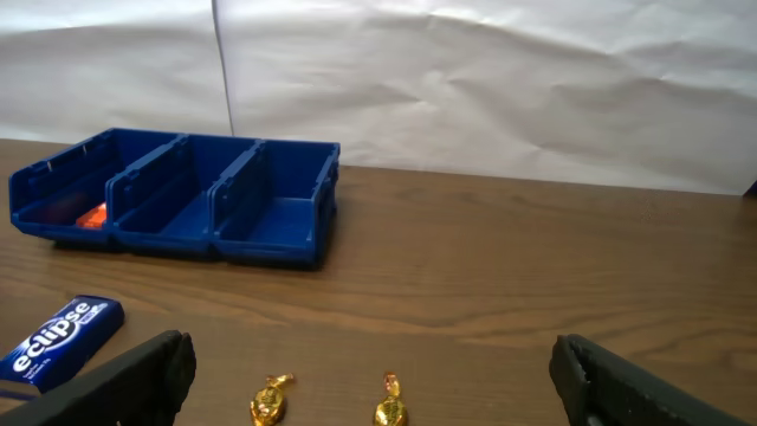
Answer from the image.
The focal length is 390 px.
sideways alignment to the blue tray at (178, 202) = 243 millimeters to the left.
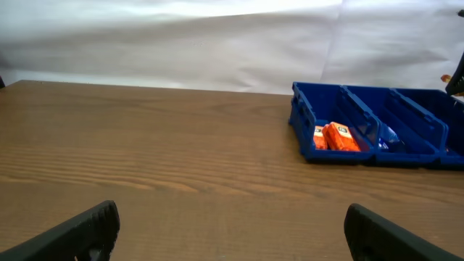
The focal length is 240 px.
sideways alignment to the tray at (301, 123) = 109 millimeters to the right.
